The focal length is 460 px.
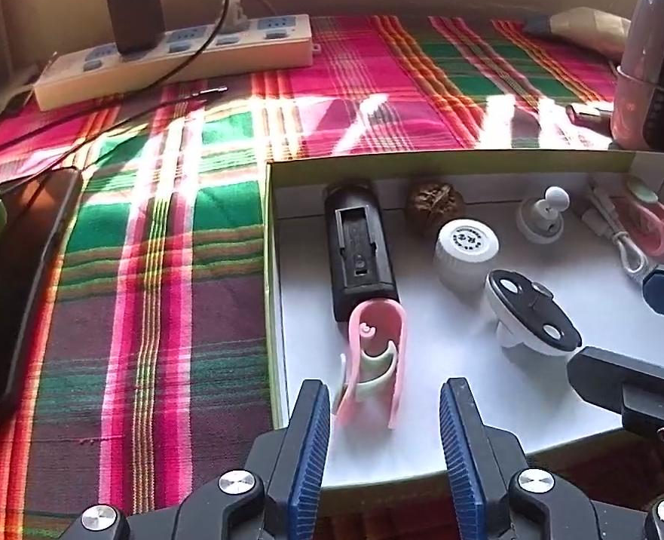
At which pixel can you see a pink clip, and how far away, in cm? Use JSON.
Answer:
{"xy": [371, 357], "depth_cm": 16.1}

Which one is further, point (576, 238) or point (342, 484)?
point (576, 238)

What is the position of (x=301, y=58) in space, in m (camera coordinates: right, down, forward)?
(-0.028, -0.172, 0.353)

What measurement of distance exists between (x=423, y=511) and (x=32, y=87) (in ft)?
1.583

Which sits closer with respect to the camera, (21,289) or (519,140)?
(21,289)

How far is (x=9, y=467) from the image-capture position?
0.478 ft

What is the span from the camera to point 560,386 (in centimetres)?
16.5

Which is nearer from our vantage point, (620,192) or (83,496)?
(83,496)

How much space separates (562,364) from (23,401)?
232mm

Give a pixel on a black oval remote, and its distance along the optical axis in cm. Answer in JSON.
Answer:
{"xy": [535, 319], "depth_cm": 16.0}

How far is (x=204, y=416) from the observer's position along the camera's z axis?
164mm

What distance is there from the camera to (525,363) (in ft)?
0.567

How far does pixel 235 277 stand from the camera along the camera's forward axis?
20.8 centimetres

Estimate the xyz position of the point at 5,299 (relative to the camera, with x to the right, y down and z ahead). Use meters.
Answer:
(-0.168, 0.014, 0.194)

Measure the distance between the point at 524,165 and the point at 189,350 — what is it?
0.183m

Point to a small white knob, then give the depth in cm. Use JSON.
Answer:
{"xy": [549, 205], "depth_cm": 19.6}

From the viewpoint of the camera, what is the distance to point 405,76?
1.149ft

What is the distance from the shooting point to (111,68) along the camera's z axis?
13.16 inches

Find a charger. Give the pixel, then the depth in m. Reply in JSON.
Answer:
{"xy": [136, 13], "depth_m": 0.323}

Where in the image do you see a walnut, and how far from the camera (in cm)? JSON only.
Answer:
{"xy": [434, 206], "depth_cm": 20.3}

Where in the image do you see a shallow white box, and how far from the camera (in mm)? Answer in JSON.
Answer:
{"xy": [662, 165], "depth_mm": 223}

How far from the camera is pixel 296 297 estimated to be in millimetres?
197

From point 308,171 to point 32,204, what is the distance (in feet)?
0.573
